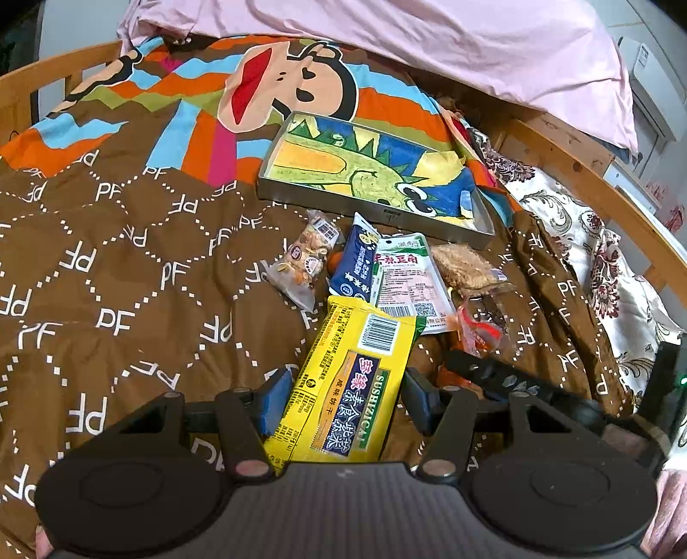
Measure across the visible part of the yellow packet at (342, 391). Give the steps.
Physical span ≈ 4.2 cm
Opposite edges: (298, 376), (392, 409)
Span in the image = √((392 − 298)² + (409 − 376)²) = 100 px
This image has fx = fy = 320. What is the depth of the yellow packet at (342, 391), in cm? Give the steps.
Distance from the camera = focal length × physical span ÷ span in the image = 320 × 4.2 ÷ 100 = 13.4 cm
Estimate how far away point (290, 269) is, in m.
0.266
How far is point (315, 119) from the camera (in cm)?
53.5
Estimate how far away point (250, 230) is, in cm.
33.5
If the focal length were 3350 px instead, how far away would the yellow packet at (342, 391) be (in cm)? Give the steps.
Distance from the camera = focal length × physical span ÷ span in the image = 3350 × 4.2 ÷ 100 = 140.7 cm
